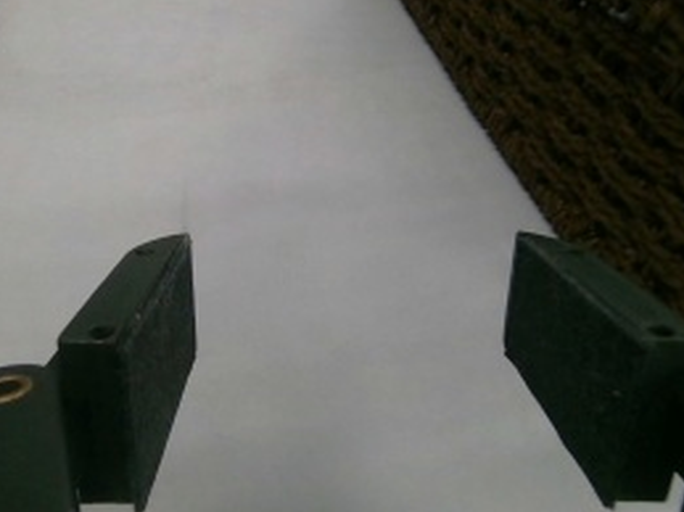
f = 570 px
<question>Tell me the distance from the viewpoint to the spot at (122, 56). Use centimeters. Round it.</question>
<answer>23</answer>
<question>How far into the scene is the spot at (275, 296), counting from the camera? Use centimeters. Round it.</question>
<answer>17</answer>
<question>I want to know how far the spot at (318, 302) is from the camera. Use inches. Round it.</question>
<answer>7</answer>
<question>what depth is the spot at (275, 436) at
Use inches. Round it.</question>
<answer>6</answer>
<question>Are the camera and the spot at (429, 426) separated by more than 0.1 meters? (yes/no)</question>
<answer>yes</answer>
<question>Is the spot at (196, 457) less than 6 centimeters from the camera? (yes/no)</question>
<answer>no</answer>
